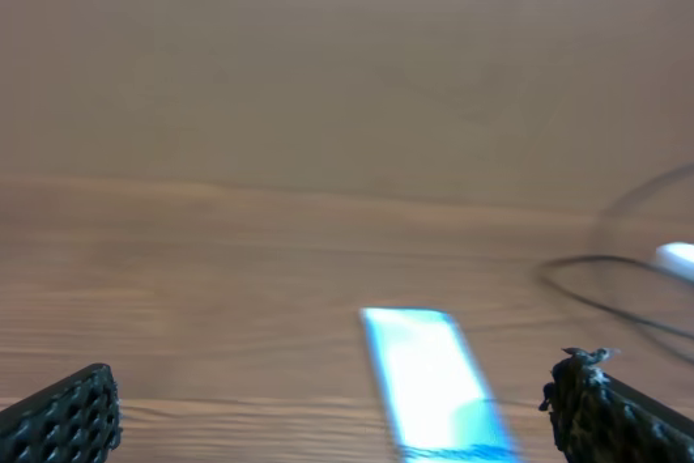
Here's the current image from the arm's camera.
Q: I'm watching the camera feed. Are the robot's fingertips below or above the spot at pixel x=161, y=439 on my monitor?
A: above
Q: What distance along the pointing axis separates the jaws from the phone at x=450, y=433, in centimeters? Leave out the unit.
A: 13.0
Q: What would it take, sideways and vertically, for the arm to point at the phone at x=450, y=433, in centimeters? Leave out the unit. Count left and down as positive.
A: -8.8, 17.6
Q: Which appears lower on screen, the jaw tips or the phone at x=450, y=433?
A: the phone at x=450, y=433
